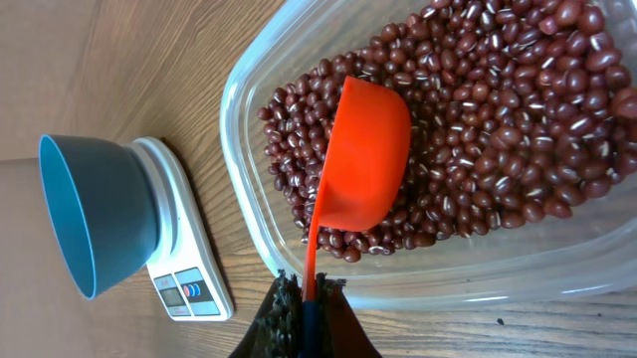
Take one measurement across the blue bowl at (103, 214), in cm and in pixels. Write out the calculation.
Real span ≈ 13.9 cm
Opposite edges: (83, 137), (120, 281)
Apparent span = √((120 - 83)² + (281 - 137)²) = 149 px
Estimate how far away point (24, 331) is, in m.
0.845
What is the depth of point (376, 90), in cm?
12.2
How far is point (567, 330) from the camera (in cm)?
14.3
